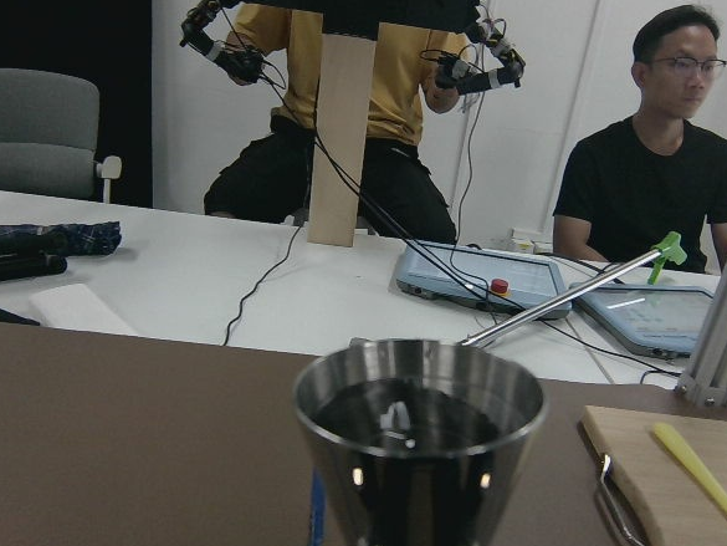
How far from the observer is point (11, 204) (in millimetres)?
1138

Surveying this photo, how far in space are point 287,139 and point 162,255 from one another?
0.559m

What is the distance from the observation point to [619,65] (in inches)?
90.55

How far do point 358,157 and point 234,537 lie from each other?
842 mm

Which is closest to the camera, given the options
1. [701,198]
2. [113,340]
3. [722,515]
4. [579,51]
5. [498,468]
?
[498,468]

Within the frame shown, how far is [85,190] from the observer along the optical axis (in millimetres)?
2009

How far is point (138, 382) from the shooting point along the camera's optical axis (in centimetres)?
50.3

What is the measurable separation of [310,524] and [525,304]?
644 mm

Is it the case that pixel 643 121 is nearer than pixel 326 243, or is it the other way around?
pixel 326 243

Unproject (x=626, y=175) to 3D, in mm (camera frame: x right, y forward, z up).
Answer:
(692, 1512, 255)

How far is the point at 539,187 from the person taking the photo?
8.149ft

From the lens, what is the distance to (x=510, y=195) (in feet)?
8.189

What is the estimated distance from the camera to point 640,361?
87.3 centimetres

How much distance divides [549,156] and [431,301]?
5.539ft

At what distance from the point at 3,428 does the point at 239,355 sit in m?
0.201

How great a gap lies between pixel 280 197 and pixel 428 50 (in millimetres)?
541

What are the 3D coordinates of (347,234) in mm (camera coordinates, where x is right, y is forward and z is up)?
(-33, 1164, 78)

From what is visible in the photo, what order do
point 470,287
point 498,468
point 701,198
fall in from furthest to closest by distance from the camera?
point 701,198, point 470,287, point 498,468

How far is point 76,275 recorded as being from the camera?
2.950ft

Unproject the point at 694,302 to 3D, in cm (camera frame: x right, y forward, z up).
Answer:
(60.5, 105.2, -5.5)

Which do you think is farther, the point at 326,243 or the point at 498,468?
the point at 326,243

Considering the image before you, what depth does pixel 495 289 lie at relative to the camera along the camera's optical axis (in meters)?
0.960
